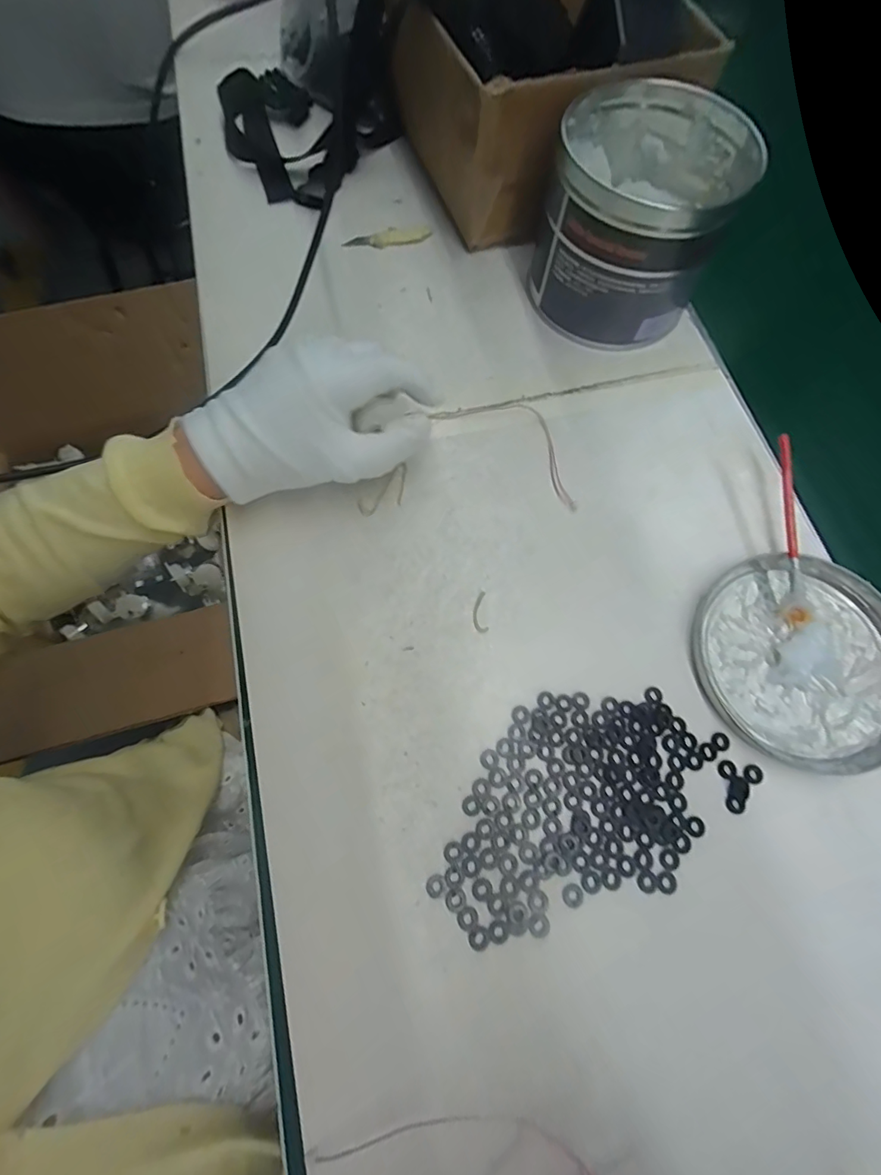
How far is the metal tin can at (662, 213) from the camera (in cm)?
34.4
